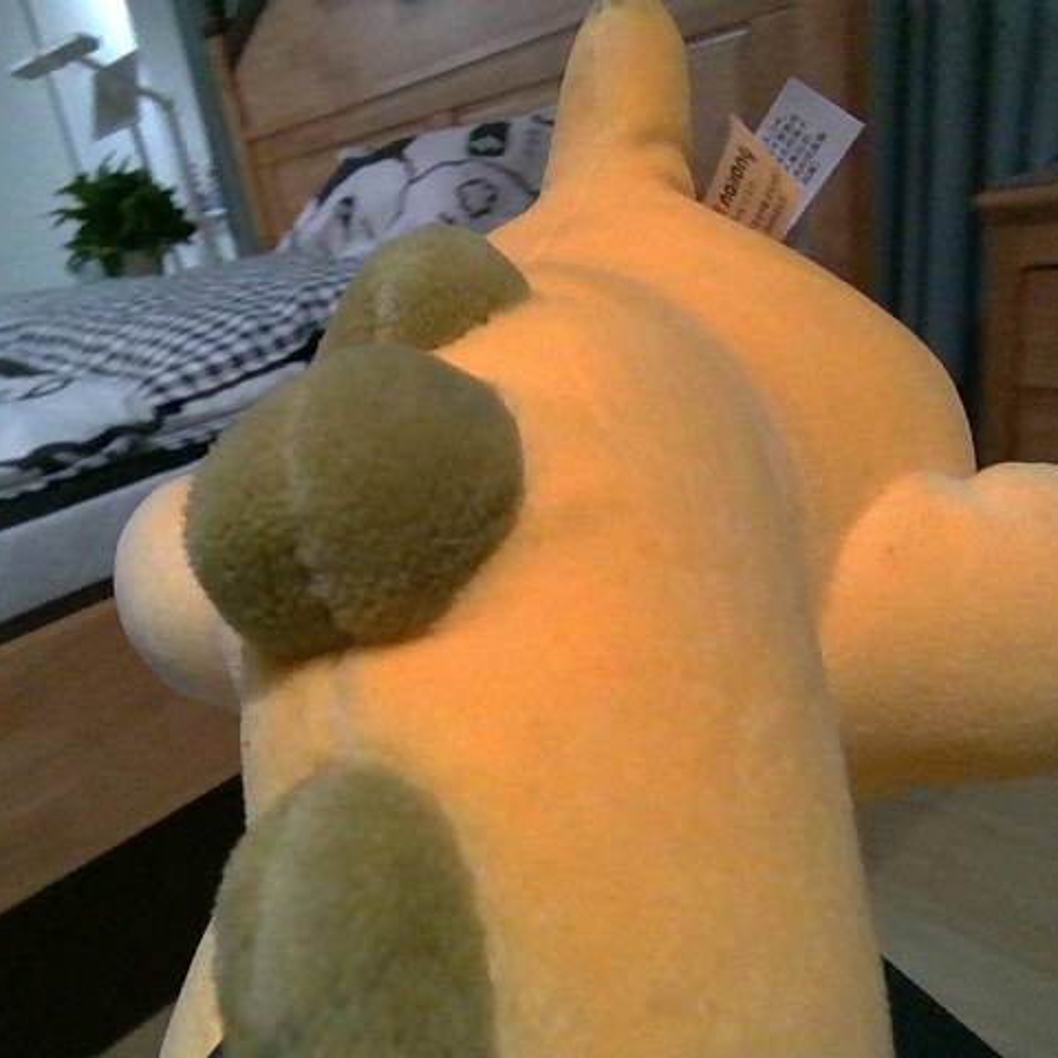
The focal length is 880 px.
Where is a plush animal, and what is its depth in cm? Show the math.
Pixel: (525, 545)
Edge pixels: (270, 399), (875, 945)
Apparent span = √((875 − 270)² + (945 − 399)²) = 815 px
Physical span ≈ 6.8 cm
Distance = focal length × physical span / apparent span = 880 × 6.8 / 815 = 7.3 cm
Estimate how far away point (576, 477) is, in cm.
7.3
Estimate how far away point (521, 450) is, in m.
0.071
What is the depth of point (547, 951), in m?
0.057
